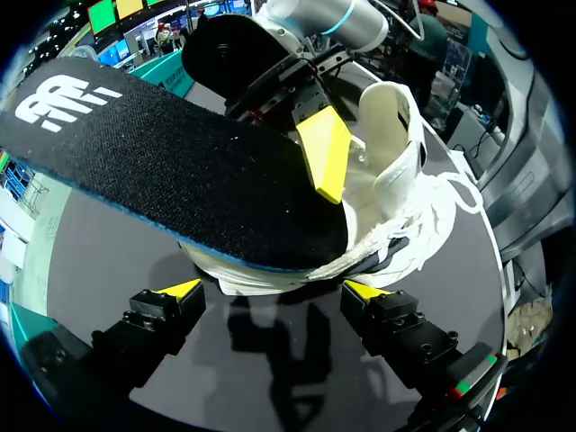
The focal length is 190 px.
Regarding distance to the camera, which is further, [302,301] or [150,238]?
[150,238]

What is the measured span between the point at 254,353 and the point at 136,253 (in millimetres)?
197

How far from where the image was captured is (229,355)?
14.6 centimetres

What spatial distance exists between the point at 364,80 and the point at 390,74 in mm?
2555

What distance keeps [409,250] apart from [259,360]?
0.571ft

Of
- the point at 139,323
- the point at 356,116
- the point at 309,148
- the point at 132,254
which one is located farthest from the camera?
the point at 356,116

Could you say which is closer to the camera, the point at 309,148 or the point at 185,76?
the point at 309,148

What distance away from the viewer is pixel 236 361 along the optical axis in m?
0.14

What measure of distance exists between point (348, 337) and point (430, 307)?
0.363 ft

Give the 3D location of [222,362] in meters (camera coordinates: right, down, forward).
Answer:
(-0.059, 0.147, 0.142)

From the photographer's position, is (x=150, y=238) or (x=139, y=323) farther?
(x=150, y=238)

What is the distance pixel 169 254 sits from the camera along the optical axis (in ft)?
0.66

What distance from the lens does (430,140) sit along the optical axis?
299mm

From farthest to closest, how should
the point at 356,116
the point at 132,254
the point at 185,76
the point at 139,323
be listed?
1. the point at 185,76
2. the point at 356,116
3. the point at 132,254
4. the point at 139,323

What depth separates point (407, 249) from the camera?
0.14 m

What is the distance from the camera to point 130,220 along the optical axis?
226 mm

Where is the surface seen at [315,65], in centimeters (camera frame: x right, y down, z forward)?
(2.4, -10.5, 10.1)

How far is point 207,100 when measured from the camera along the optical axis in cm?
38.5

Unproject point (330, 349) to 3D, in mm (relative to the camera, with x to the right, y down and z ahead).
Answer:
(48, 130, 147)

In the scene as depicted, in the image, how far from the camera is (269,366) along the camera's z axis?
0.463 ft

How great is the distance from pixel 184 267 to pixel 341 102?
0.43m

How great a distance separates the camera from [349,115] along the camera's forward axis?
0.33m
